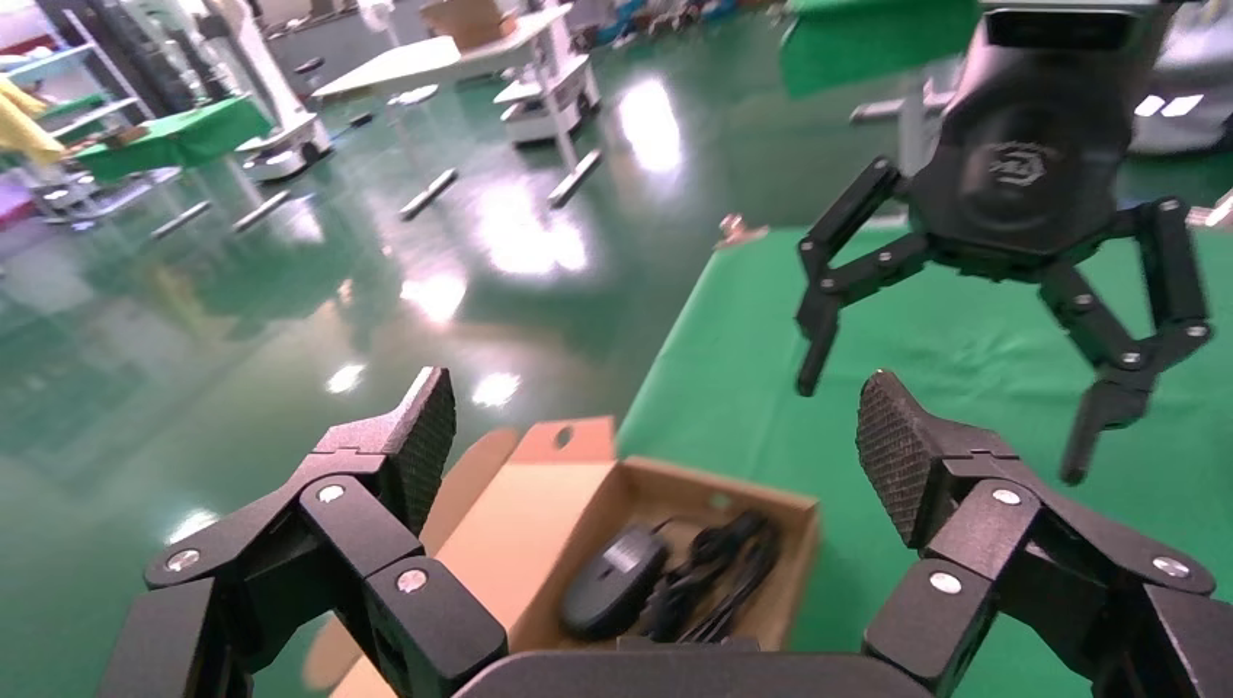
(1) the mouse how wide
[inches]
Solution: Around 2.2 inches, I'd say.
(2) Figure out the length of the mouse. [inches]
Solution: About 4.0 inches.
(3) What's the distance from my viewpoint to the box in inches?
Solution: I'd estimate 20.2 inches.
